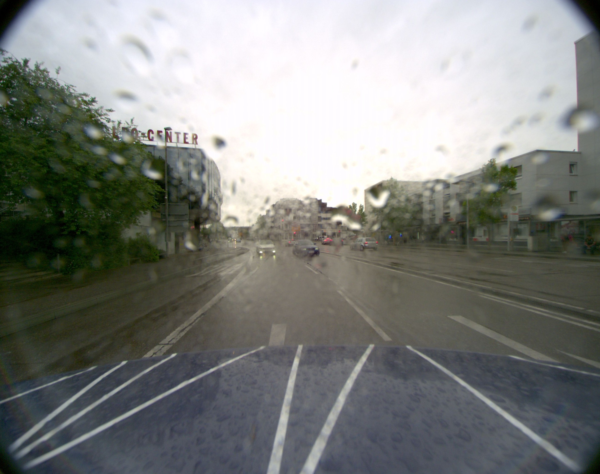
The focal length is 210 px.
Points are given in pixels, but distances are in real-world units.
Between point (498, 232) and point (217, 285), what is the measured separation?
2979 centimetres

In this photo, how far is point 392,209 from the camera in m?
32.8

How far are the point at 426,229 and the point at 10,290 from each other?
40.7 meters

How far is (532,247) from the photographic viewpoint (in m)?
16.1

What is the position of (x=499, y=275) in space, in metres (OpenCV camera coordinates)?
(7.75, 1.41, 8.23)

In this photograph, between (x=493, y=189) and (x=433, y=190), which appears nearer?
(x=493, y=189)

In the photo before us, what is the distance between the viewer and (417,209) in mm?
33150

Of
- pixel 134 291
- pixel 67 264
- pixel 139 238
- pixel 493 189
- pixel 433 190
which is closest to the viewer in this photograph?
pixel 134 291

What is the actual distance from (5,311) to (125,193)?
21.4 ft

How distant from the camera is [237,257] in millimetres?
20155

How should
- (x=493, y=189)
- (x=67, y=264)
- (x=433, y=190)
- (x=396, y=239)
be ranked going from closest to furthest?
(x=67, y=264)
(x=493, y=189)
(x=433, y=190)
(x=396, y=239)

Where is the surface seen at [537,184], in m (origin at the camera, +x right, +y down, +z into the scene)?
(22.06, -5.14, 19.68)

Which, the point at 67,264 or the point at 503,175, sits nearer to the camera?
the point at 67,264

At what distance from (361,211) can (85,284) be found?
157 feet

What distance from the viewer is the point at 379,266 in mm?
11276

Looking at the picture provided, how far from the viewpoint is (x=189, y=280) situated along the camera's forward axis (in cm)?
927

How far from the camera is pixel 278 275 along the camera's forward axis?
9.75 m

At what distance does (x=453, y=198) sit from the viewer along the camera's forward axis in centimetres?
2869

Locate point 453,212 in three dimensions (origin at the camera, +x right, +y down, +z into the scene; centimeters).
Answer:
(2079, -361, 2876)

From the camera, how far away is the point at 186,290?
733 centimetres

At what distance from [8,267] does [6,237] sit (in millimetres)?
1799

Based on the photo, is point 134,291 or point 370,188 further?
point 370,188

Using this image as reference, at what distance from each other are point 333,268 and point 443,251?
1369cm
